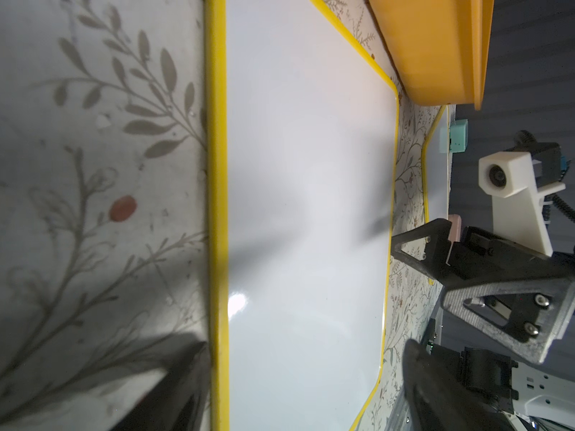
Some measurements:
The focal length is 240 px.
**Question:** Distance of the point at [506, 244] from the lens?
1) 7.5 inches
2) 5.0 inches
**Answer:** 1

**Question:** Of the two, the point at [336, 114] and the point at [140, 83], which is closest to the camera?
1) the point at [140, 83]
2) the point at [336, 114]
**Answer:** 1

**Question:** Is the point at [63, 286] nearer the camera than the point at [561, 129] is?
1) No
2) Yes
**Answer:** 2

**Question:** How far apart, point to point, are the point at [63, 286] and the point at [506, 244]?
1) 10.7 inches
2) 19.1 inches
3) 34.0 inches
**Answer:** 1

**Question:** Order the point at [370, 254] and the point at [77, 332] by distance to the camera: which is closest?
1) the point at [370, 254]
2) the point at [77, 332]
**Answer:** 2

